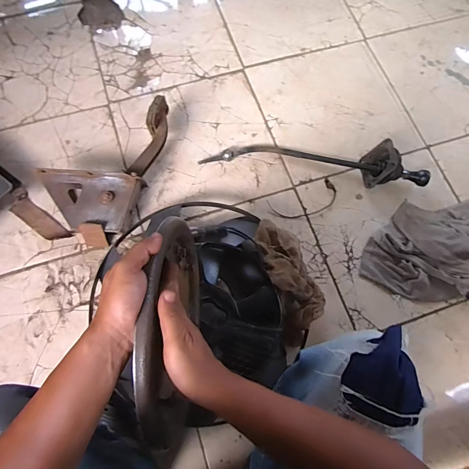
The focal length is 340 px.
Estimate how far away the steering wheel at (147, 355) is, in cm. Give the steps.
Edges: (180, 217), (152, 449)
Real span ≈ 32.1 cm
Span in pixels = √((180 - 152)² + (449 - 217)²) = 234 px
Distance = focal length · real span / span in pixels = 340 · 32.1 / 234 = 46.6 cm
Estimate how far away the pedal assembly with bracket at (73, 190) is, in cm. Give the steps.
Edges: (10, 211), (168, 113)
Real span ≈ 46.4 cm
Span in pixels = √((168 - 10)² + (211 - 113)²) = 186 px
Distance = focal length · real span / span in pixels = 340 · 46.4 / 186 = 84.8 cm
